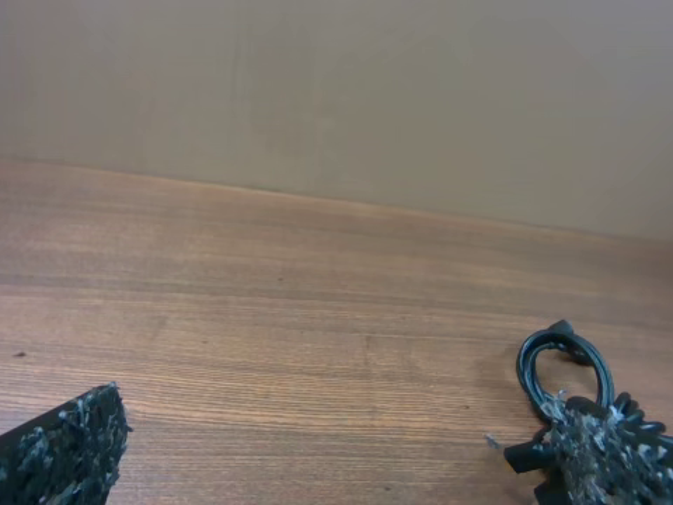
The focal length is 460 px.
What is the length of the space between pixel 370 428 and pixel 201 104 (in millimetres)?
437

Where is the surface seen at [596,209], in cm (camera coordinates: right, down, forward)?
(38.4, -6.3, 65.7)

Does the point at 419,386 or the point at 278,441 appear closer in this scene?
the point at 278,441

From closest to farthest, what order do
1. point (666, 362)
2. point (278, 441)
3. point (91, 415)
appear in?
point (91, 415)
point (278, 441)
point (666, 362)

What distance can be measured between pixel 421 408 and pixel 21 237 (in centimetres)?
39.5

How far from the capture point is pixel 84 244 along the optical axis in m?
0.439

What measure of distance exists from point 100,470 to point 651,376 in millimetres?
459

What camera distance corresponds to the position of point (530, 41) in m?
0.538

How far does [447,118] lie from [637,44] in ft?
0.800

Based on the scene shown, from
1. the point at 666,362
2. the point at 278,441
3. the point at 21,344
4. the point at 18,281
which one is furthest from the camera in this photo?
the point at 666,362

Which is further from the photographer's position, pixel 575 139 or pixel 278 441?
pixel 575 139

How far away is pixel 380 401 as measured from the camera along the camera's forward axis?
1.071ft

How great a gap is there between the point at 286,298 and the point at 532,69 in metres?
0.417

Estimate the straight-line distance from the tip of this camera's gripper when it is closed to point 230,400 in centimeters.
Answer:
23.4

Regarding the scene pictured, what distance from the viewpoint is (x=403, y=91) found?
563mm

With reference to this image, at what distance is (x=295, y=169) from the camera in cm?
60.8

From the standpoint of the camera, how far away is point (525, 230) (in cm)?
64.0

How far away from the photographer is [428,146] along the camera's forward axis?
0.599m

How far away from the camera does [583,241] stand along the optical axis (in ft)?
2.096

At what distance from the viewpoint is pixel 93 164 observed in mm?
593

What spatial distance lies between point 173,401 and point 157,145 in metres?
0.388

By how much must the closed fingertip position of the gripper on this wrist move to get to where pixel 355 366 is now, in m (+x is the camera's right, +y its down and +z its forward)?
(0.013, 0.055, 0.259)

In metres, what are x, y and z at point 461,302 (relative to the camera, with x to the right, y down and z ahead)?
(0.127, 0.050, 0.457)

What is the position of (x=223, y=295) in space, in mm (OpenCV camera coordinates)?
(-100, 38, 406)

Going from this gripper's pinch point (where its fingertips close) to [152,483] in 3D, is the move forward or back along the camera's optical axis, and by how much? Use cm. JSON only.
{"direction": "forward", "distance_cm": 15.6}

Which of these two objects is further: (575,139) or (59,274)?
(575,139)

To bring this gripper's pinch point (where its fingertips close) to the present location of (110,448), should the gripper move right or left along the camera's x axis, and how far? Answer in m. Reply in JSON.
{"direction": "left", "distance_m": 0.046}
